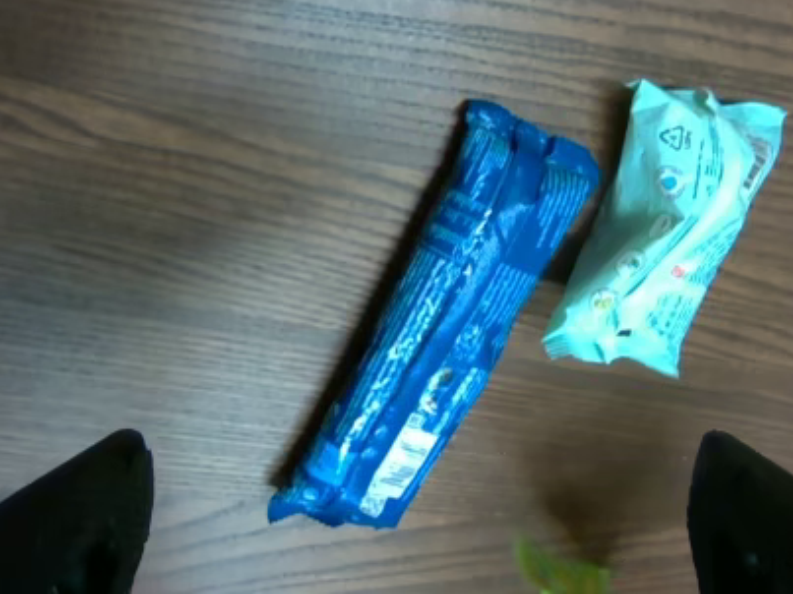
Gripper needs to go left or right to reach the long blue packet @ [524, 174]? right
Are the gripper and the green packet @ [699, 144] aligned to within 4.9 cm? no
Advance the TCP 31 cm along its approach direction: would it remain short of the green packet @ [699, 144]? no
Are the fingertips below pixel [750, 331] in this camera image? yes
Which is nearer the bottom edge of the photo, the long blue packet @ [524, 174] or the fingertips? the fingertips
